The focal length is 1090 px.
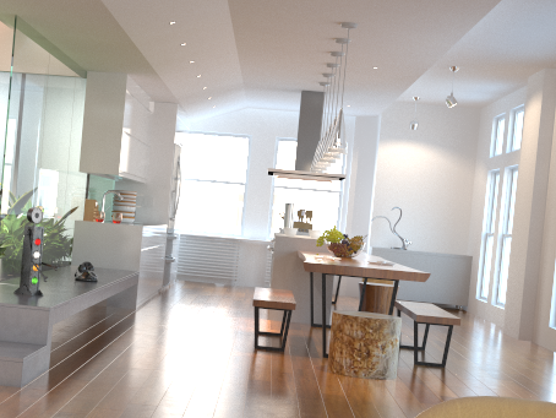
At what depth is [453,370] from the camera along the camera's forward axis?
809cm

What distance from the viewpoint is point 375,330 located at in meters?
7.19

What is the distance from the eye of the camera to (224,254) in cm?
1545

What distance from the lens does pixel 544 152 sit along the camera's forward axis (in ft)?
36.6

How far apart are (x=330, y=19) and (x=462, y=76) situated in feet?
13.6

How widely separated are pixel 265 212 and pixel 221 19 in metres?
7.24

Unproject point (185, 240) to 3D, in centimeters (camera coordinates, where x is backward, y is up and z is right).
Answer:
(-1545, -45, -132)

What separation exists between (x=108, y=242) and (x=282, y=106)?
5.03m

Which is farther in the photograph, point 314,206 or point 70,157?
point 314,206

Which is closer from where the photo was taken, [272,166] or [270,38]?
[270,38]

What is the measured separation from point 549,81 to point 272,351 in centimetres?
464

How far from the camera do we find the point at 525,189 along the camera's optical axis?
1145 cm

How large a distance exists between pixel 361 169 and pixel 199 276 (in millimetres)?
2749

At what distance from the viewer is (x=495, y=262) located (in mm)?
13179

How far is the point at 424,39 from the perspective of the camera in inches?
353

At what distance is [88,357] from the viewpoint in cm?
687

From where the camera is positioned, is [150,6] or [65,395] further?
[150,6]

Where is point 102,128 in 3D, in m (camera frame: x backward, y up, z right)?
(-10.47, 0.79, -1.70)

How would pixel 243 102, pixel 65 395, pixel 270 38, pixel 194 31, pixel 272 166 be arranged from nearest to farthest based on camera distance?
pixel 65 395, pixel 194 31, pixel 270 38, pixel 243 102, pixel 272 166

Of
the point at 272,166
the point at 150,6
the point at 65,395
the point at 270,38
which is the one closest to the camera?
the point at 65,395

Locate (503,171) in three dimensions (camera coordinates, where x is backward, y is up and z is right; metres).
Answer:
(-13.21, 0.44, 2.64)

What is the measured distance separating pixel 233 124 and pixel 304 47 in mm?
5896

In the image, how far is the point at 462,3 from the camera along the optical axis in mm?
7448
